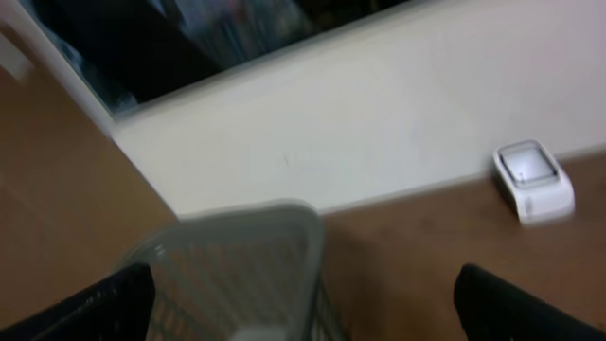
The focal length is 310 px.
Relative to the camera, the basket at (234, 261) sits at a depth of 0.448m.
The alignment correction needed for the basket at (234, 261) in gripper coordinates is 0.103m left and 0.244m down.
